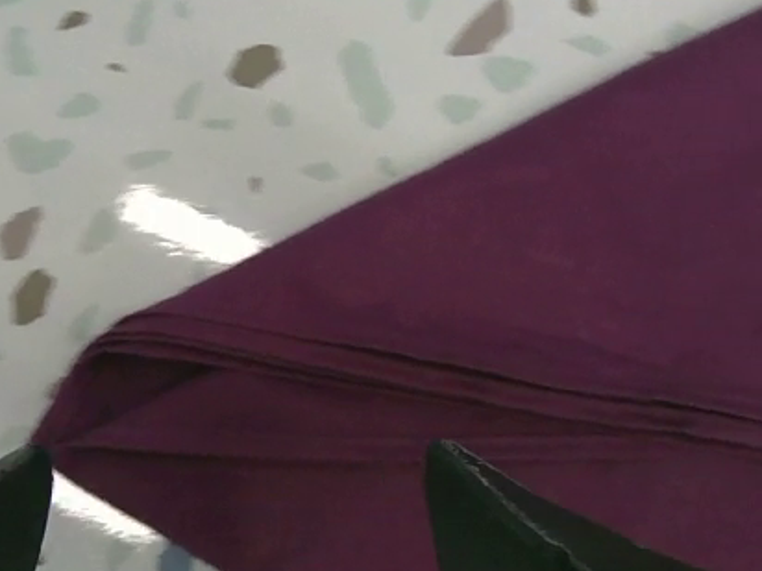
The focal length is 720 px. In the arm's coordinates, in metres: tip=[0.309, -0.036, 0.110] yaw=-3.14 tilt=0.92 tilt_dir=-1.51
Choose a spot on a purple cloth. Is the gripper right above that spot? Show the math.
Purple cloth: pixel (605, 302)
Where the gripper would land: (270, 430)
Error right in the picture ≈ 0.110 m
Error up in the picture ≈ 0.043 m
Picture right, in the arm's axes = (cos(yaw), sin(yaw)) = (cos(-3.14), sin(-3.14)) = (-1.000, -0.002)
Picture up, in the arm's axes = (-sin(yaw), cos(yaw)) = (0.002, -1.000)
Move = error right · picture right + error up · picture up = 0.110 · (-1.000, -0.002) + 0.043 · (0.002, -1.000) = (-0.110, -0.043) m
Target = tip + move = (0.309, -0.036) + (-0.110, -0.043) = (0.199, -0.079) m
Distance to move = √((-0.110)² + (-0.043)²) = 0.118 m
Lined up (within 0.02 m)? 0.118 ≥ 0.02, so no
